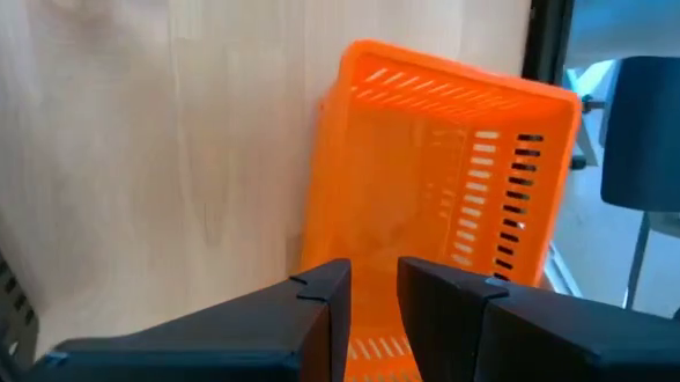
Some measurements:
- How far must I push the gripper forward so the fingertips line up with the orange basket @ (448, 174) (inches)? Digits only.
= 4.9
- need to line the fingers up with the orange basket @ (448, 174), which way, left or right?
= right
